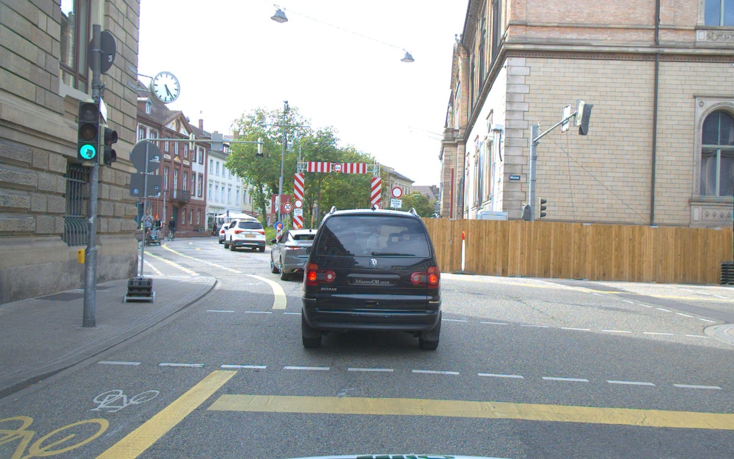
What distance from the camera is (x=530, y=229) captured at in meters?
23.0

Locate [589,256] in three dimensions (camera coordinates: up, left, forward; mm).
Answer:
(-1078, -8055, 22937)

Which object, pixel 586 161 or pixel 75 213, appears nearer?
pixel 75 213

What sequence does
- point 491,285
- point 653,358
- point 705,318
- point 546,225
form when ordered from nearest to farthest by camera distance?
point 653,358, point 705,318, point 491,285, point 546,225

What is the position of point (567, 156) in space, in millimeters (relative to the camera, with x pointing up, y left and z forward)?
(3030, -8867, 28161)

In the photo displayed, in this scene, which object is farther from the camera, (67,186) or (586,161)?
(586,161)

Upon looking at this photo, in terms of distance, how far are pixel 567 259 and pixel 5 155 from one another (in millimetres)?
18587

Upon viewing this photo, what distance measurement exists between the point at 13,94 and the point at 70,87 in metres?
4.28

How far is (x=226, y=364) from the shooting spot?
6.85 meters

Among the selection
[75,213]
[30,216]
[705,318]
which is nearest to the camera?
[30,216]

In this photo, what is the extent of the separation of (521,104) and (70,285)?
21.2 m

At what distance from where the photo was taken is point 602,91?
2809cm

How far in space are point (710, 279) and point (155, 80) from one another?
20239 millimetres

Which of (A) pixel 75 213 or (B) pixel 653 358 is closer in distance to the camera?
(B) pixel 653 358

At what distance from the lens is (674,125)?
28.0 metres

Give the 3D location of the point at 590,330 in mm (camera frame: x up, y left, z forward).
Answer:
(-1662, -3643, 10323)

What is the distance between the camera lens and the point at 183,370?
6.59m

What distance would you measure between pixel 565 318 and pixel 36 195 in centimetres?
1024

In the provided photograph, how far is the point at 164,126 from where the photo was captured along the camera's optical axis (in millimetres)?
63739

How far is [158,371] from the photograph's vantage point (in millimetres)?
6547

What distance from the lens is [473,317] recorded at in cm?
1115

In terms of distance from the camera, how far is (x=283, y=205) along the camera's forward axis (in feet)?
154

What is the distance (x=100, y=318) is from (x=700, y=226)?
2110cm
